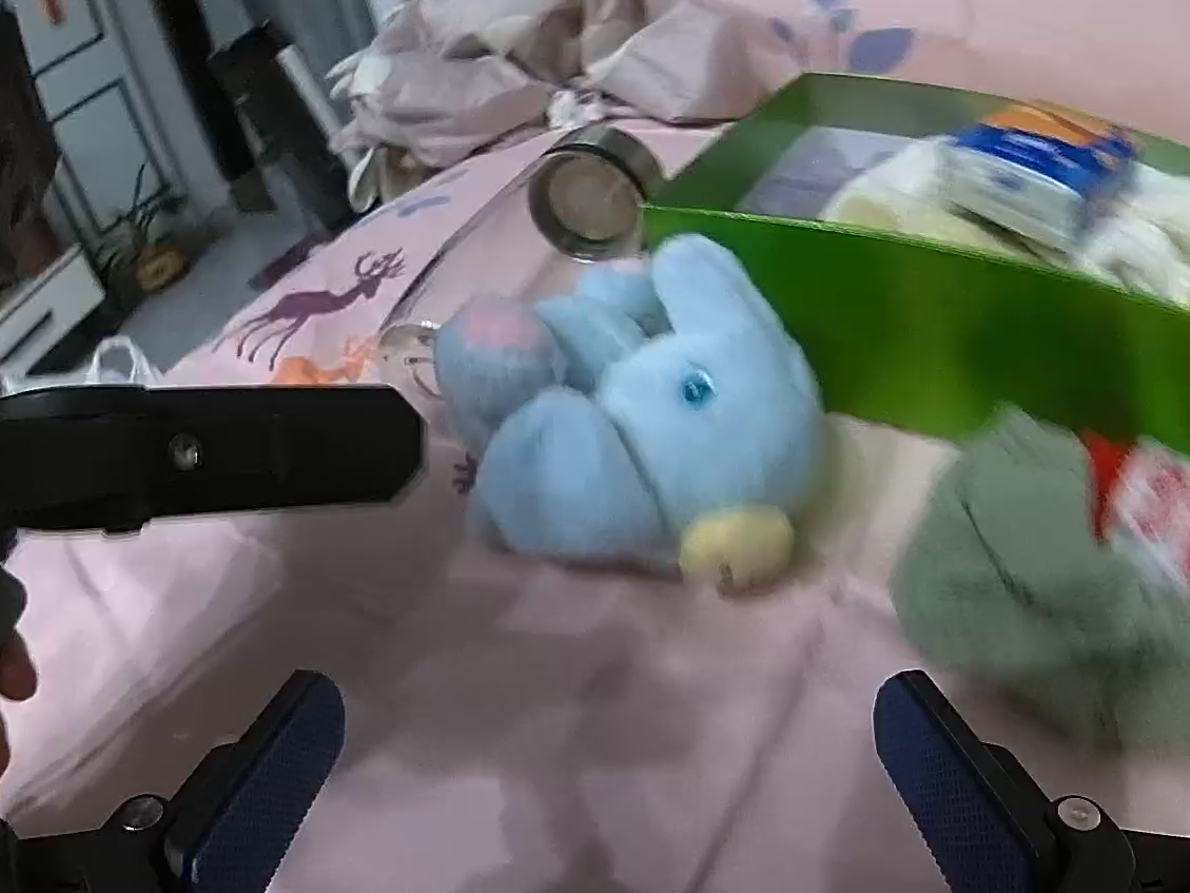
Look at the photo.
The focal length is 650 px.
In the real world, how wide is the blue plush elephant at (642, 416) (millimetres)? 84 millimetres.
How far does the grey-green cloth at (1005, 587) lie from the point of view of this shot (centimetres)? 12.6 centimetres.
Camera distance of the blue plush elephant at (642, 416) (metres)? 0.144 metres.
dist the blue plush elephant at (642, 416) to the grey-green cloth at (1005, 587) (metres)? 0.092 metres.
